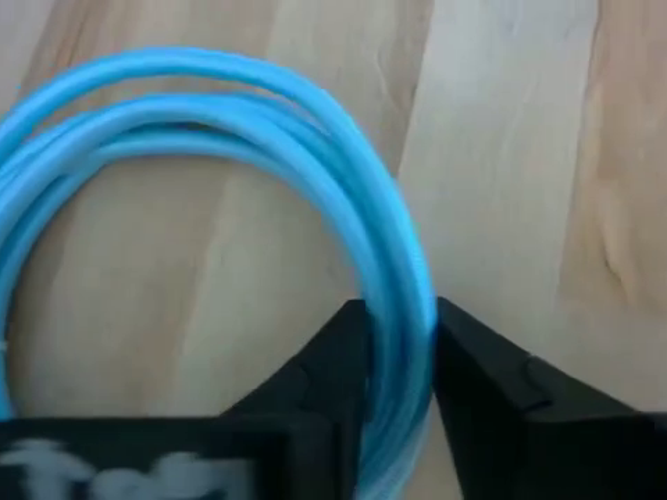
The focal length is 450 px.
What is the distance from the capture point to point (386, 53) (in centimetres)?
11.0

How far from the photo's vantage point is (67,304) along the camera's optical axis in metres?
0.113

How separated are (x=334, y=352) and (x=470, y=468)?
3.6cm

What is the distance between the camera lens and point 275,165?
101 millimetres

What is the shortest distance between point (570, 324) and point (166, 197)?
0.096 m

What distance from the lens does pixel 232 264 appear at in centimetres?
10.7

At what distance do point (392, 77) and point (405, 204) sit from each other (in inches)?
1.29

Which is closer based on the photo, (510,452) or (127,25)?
(510,452)

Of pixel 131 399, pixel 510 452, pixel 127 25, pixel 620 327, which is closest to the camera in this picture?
pixel 510 452

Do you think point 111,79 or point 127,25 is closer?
point 111,79

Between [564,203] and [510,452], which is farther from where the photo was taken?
[564,203]

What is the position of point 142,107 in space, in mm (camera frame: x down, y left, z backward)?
(-31, 41, -101)

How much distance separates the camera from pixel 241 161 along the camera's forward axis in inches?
4.14

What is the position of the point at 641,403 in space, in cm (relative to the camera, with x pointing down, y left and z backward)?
(3.0, -6.1, -8.5)

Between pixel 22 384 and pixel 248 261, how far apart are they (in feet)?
0.204

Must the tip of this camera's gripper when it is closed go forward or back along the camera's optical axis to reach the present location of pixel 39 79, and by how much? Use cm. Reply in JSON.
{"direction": "forward", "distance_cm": 2.3}

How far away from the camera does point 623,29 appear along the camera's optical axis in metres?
0.099

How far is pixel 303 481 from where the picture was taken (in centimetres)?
4.0

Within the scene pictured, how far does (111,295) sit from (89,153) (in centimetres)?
3.3

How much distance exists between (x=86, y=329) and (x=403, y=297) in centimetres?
7.6

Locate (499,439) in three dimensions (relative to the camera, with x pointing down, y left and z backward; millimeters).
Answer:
(30, -26, -70)

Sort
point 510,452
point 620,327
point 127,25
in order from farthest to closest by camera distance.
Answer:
point 127,25, point 620,327, point 510,452

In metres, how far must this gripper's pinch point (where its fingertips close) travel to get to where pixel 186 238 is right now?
0.056

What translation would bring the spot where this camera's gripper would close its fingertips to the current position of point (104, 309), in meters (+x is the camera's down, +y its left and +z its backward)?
(-0.004, 0.072, -0.003)

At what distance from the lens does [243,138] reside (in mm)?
104

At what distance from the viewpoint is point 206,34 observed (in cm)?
12.2

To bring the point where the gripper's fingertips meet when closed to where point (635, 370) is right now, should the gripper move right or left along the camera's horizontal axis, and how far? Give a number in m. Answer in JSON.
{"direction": "right", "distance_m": 0.042}
